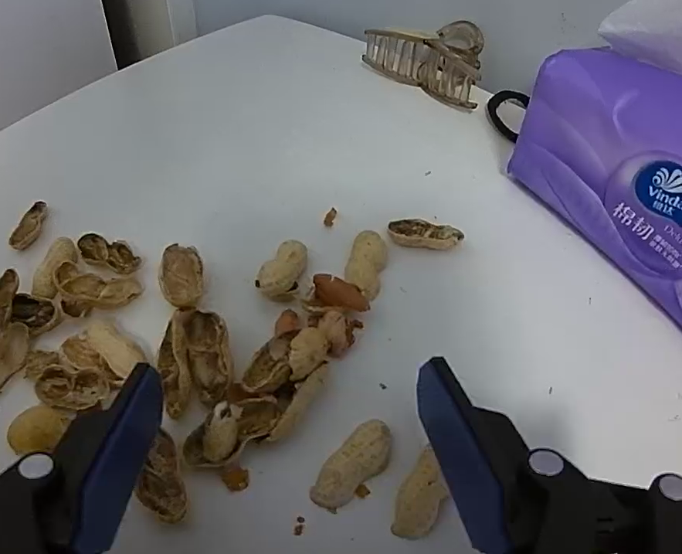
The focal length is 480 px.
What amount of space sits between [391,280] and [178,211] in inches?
3.52

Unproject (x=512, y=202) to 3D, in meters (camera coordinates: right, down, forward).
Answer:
(0.073, -0.030, 0.190)

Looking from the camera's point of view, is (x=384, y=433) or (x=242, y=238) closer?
(x=384, y=433)

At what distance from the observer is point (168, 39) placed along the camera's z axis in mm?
400

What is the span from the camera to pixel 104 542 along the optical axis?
6.8 cm

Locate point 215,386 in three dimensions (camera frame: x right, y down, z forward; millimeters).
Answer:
(-35, 31, 128)

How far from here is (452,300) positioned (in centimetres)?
15.7

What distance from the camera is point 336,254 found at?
16.8 cm

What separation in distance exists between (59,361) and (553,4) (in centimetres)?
28.2

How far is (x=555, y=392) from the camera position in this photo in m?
0.135

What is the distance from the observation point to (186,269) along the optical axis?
0.501ft

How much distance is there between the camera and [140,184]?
19.3 cm

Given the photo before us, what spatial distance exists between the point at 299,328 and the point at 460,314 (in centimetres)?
5.3

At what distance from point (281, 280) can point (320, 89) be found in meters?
0.143

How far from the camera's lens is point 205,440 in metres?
0.114

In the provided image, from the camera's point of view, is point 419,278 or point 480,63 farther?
point 480,63

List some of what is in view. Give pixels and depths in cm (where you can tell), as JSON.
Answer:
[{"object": "white rounded-corner table", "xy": [216, 131], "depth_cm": 21.9}, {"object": "purple soft tissue pack", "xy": [672, 216], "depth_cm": 13.4}, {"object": "scattered tan peanut shells", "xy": [201, 355], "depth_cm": 13.4}, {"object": "black hair tie", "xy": [506, 116]}]

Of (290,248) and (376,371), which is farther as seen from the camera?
(290,248)
